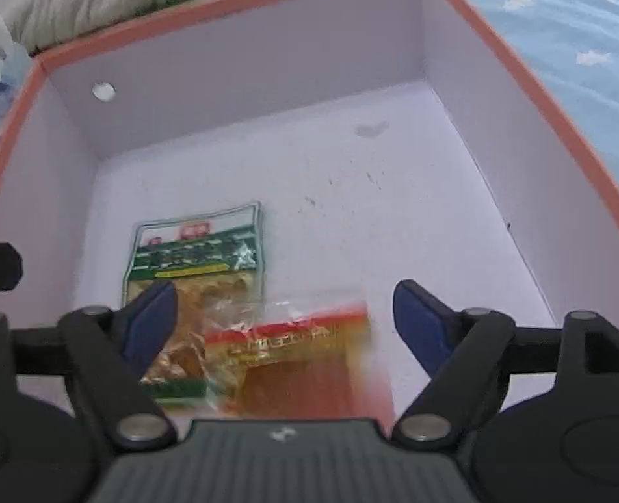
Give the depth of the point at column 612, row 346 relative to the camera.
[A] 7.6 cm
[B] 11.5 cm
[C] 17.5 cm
[A]
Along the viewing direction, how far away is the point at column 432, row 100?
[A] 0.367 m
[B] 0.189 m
[A]
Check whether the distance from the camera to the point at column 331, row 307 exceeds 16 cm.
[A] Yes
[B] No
[A]
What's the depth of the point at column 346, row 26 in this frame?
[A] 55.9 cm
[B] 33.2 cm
[B]
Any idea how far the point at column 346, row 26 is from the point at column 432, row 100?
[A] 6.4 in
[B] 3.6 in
[B]
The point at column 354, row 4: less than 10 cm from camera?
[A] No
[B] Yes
[A]
